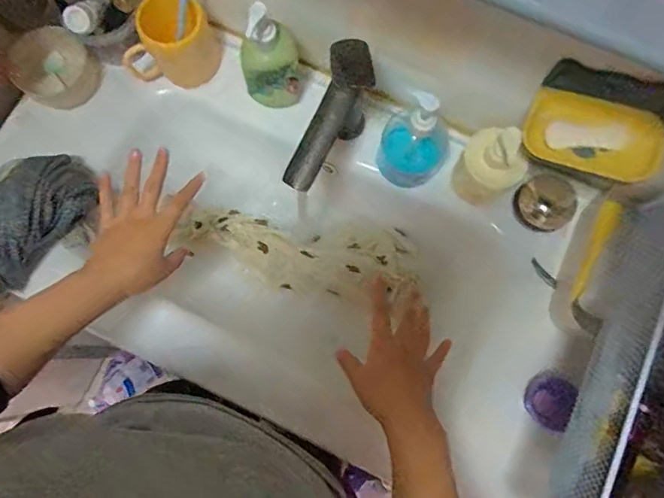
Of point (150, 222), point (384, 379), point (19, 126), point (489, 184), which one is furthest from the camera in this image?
point (19, 126)

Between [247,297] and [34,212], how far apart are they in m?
0.309

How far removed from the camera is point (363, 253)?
0.737 meters

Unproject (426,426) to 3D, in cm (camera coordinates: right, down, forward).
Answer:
(8.9, 16.7, 43.3)

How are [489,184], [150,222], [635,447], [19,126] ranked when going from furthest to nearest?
[19,126], [489,184], [150,222], [635,447]

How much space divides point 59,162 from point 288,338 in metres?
0.410

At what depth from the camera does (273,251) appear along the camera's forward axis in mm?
739

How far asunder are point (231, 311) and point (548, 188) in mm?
489

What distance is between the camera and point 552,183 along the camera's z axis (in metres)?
0.614

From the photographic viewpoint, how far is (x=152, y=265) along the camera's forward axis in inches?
21.12

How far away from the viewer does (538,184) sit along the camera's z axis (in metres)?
0.622

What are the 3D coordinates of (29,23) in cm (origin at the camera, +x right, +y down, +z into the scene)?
(-42.3, -31.5, 64.0)

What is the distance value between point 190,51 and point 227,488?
1.939 feet

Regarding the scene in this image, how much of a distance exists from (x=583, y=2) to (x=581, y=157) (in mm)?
172

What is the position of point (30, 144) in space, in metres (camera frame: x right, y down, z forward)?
(-0.446, -0.154, 0.677)

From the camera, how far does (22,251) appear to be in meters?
0.598

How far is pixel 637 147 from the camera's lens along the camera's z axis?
486 mm

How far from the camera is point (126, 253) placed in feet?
1.689

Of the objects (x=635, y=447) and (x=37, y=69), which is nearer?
(x=635, y=447)

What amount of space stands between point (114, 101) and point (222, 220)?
24.4cm

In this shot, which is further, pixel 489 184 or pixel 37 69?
pixel 37 69

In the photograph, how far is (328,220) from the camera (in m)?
0.752
